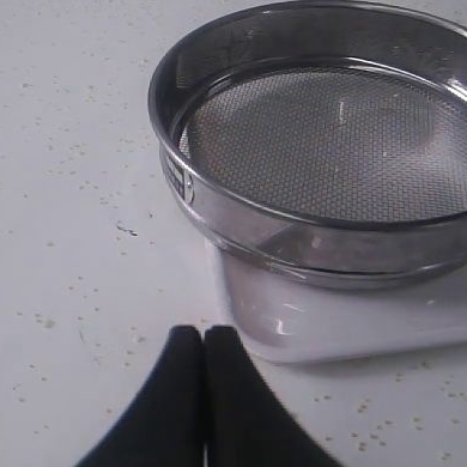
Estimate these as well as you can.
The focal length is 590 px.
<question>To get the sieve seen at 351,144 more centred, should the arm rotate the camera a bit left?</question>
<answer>no</answer>
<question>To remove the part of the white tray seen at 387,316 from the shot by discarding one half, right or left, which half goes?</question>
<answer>right</answer>
